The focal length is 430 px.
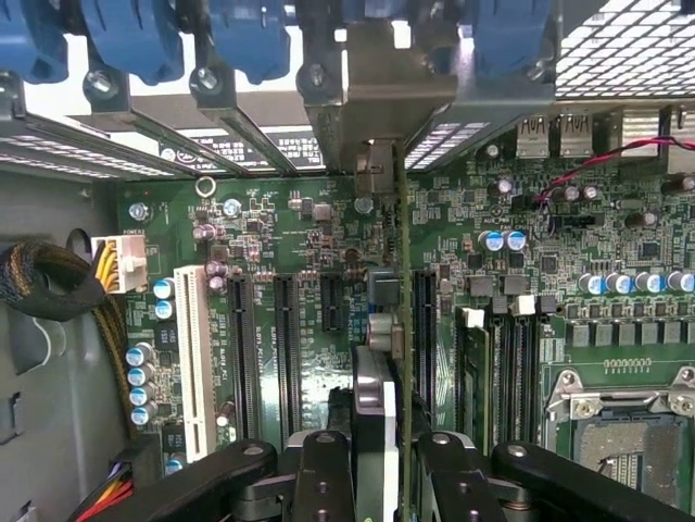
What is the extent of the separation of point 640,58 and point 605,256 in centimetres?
10.2

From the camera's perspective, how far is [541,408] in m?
0.20

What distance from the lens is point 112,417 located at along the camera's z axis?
19.2cm

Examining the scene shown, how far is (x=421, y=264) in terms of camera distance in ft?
0.63

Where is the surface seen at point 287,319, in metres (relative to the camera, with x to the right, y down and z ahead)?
(-0.027, 0.024, 0.193)

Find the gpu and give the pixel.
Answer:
(377, 408)

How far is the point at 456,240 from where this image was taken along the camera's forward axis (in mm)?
191

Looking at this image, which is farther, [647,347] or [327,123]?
[647,347]

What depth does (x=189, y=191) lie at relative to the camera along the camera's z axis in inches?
7.42

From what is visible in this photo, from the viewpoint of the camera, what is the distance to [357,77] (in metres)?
0.08

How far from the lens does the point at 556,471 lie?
8.8cm

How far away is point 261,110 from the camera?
0.293 ft

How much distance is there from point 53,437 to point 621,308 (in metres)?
0.24

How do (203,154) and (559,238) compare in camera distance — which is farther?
(559,238)

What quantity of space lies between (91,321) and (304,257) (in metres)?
0.10

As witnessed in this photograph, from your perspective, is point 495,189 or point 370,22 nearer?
point 370,22

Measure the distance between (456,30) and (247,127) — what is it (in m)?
0.05

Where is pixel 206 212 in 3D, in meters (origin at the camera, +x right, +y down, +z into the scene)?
(-0.062, -0.024, 0.189)
